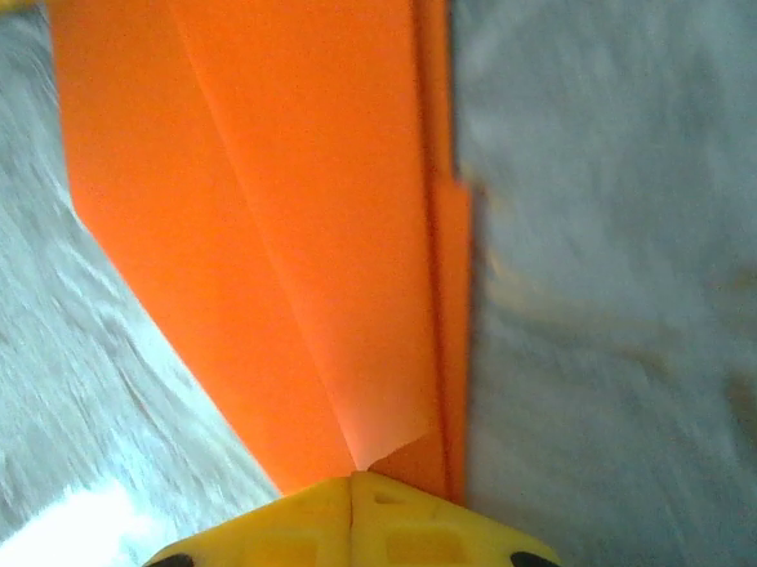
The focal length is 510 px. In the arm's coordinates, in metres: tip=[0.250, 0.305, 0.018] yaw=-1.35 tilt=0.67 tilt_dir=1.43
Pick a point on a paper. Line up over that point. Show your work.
Paper: pixel (295, 232)
Spot straight below the gripper: (362, 493)
Offset right in the image: about -0.006 m
Offset up in the image: about 0.050 m
Image right, in the arm's axes = (cos(yaw), sin(yaw)) = (cos(-1.35), sin(-1.35)) = (0.219, -0.976)
Image up, in the arm's axes = (-sin(yaw), cos(yaw)) = (0.976, 0.219)
Move = offset right * image right + offset up * image up = -0.006 * (0.219, -0.976) + 0.050 * (0.976, 0.219) = (0.047, 0.017) m
Goal = tip + move = (0.250, 0.305) + (0.047, 0.017) = (0.297, 0.322) m
Length of the move = sqrt(0.047^2 + 0.017^2) = 0.050 m
Lined up before the move (within 0.02 m)? 0.050 >= 0.02, so no
